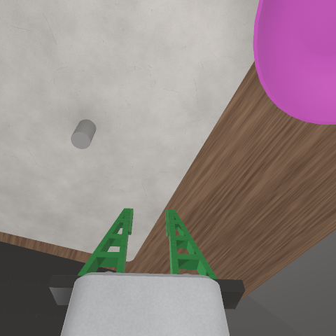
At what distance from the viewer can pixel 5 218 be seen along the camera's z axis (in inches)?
14.51

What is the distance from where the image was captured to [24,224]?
37.8 cm

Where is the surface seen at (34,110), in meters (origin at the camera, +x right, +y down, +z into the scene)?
(-0.152, -0.065, 0.270)

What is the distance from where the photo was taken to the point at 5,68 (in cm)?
24.2

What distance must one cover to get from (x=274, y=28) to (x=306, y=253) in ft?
6.19

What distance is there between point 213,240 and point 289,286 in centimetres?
198.4

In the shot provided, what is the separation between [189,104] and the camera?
0.904ft

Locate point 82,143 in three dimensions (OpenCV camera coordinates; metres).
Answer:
(-0.093, -0.026, 0.262)

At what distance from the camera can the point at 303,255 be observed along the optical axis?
1.77 metres

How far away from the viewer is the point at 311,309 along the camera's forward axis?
2.24 meters

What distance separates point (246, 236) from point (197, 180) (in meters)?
0.15

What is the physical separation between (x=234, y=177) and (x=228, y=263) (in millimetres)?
201

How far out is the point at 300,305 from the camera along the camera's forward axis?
219.1 centimetres

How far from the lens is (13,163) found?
0.31 metres

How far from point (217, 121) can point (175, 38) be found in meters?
0.10

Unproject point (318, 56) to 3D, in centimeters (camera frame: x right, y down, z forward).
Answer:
(14.7, -10.9, 24.9)

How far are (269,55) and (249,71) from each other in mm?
30

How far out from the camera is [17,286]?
57.0 centimetres
